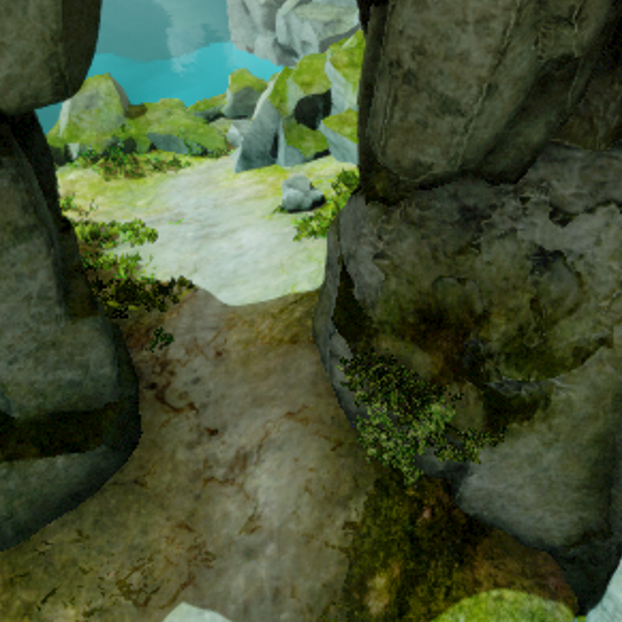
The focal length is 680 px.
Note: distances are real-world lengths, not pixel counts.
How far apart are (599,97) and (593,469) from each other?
16.1 feet

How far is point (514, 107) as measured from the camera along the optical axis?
800 centimetres

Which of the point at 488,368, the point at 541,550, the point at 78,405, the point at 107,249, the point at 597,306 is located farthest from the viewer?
the point at 107,249

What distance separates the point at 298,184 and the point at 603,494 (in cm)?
1100

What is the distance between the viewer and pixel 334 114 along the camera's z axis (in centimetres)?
2276

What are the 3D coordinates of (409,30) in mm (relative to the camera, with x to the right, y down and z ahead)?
(995, -2987, 7519)

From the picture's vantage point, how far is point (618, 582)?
990cm

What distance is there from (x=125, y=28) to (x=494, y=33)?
2725 inches

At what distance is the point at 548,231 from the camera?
954 cm

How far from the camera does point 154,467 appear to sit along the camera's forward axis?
1305 cm

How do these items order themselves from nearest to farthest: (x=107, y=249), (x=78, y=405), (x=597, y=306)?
(x=597, y=306) < (x=78, y=405) < (x=107, y=249)

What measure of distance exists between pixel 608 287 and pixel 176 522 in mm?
8171

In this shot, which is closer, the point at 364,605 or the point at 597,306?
the point at 597,306

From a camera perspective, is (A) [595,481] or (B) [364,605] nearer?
(A) [595,481]

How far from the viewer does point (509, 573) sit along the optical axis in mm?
10662

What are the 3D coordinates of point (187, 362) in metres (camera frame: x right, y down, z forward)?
(-2.73, 1.11, 14.46)

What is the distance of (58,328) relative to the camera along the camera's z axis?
11.3 metres

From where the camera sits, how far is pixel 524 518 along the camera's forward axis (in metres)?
10.5

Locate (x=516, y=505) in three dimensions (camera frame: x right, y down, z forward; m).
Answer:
(2.90, 2.83, 10.38)

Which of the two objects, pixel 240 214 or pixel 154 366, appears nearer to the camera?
pixel 154 366

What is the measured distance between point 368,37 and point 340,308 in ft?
12.5

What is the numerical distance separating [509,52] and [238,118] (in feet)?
79.8

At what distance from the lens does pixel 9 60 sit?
803 centimetres
